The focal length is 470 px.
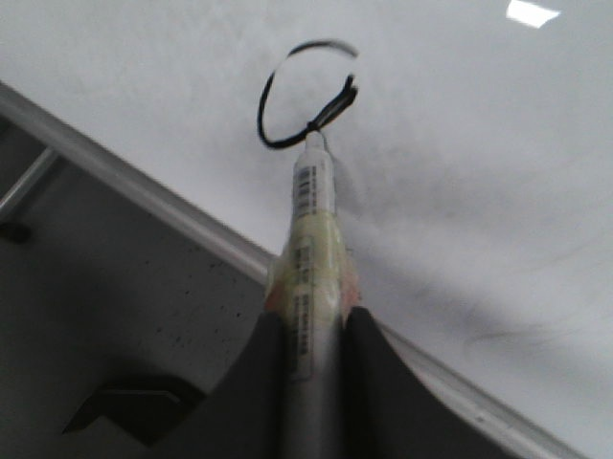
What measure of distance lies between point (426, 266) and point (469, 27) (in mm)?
88

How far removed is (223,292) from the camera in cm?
108.8

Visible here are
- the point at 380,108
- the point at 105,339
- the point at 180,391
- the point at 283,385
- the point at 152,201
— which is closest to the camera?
the point at 283,385

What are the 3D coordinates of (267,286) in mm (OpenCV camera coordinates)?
(-13, 20, 138)

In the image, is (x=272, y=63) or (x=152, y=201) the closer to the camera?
(x=272, y=63)

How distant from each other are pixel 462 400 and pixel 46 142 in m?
0.24

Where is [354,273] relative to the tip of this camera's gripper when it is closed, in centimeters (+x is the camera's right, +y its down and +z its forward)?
(1.3, -1.5, 2.5)

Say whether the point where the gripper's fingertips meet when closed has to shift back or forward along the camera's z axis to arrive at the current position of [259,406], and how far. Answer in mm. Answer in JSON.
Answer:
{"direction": "back", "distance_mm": 43}

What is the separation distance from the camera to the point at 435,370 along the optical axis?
0.20 metres

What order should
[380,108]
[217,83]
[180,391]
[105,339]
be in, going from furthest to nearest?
[105,339], [180,391], [217,83], [380,108]

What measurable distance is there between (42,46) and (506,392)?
0.26m

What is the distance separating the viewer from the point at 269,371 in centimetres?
8.6

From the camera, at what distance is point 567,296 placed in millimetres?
164

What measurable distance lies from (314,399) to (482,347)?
117 mm

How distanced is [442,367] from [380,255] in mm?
58

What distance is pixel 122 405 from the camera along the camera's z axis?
90.0 cm

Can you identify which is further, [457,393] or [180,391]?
[180,391]

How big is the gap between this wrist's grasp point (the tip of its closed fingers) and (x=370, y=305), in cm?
9.5

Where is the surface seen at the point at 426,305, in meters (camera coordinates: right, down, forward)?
(0.048, 0.036, 0.194)

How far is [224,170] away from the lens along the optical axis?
210mm

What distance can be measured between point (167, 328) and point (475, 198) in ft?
3.35

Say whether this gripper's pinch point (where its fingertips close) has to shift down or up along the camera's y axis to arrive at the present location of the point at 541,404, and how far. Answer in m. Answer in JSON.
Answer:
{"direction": "down", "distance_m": 0.042}

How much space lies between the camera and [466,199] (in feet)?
0.54

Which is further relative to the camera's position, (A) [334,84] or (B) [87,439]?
(B) [87,439]

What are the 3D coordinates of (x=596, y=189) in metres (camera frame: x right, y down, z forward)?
(0.087, -0.009, 0.144)

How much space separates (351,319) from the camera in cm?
11.1

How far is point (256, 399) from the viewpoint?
0.08 meters
